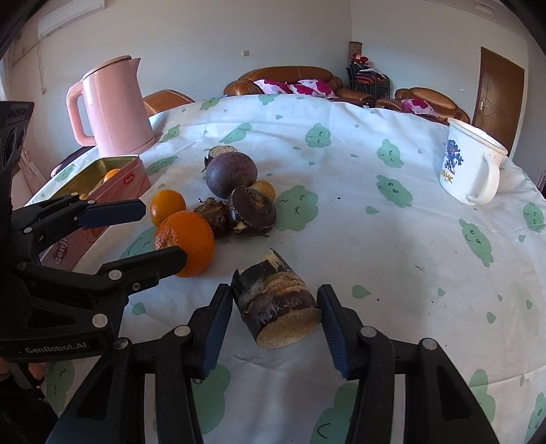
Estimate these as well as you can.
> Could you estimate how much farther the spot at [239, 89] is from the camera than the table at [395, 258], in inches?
79.7 inches.
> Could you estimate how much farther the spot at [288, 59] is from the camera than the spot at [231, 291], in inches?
98.6 inches.
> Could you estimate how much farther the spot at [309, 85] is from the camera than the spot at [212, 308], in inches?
93.4 inches.
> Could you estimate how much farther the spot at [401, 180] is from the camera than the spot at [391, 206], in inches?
1.6 inches.
